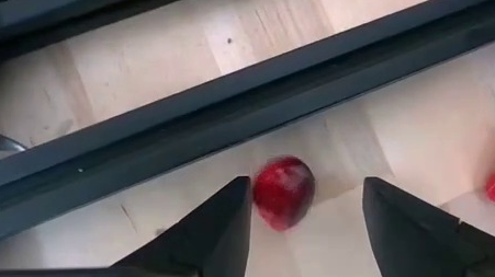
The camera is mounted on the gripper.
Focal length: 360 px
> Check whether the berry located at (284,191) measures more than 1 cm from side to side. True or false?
True.
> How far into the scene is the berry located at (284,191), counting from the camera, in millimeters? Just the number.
111
